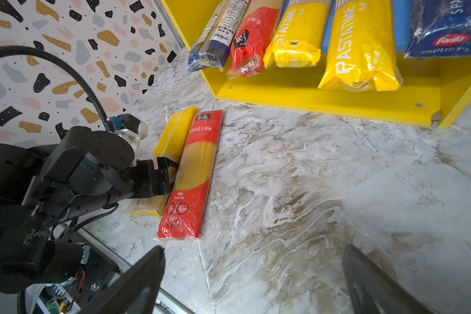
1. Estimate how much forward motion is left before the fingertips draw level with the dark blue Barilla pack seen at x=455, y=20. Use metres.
Around 0.151m to go.
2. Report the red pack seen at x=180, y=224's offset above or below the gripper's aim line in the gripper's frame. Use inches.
Move the gripper 6.5in down.
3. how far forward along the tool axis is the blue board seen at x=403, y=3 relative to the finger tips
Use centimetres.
Close to 26.8cm.
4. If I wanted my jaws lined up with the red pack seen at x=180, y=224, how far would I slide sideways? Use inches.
Just about 5.0in to the left.
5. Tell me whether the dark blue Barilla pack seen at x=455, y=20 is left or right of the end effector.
My answer: right.
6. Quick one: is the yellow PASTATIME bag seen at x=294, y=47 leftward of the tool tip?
no
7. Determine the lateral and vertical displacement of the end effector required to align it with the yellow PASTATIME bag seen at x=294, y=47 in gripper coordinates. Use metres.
Move 0.059m to the right and 0.096m up.
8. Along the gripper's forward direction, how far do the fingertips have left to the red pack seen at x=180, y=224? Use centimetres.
17.1cm along the approach axis.
